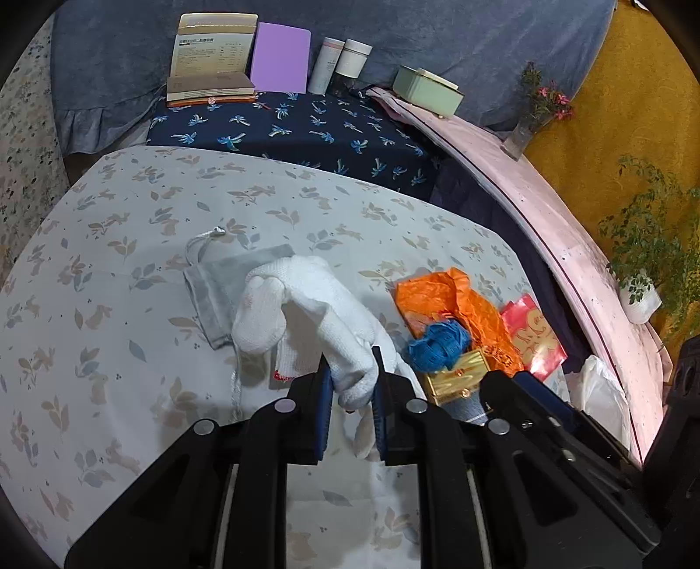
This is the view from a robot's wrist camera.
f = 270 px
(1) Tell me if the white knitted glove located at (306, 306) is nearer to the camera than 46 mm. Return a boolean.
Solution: false
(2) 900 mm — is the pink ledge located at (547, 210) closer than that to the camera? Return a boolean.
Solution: true
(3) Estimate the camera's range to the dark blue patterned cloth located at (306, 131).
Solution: approximately 437 mm
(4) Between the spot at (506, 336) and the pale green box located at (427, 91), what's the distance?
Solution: approximately 695 mm
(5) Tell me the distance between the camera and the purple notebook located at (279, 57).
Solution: approximately 488 mm
